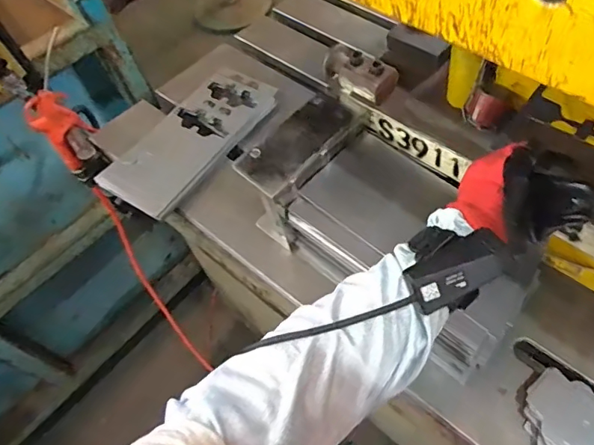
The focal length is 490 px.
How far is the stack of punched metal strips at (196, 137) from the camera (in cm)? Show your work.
Edges: (109, 195), (235, 71)
Physical size ≈ 26.6 cm
Size in pixels = sqrt((235 - 109)^2 + (195 - 71)^2) = 177 px
Distance = focal length * physical size / size in pixels = 490 * 26.6 / 177 = 73.6 cm
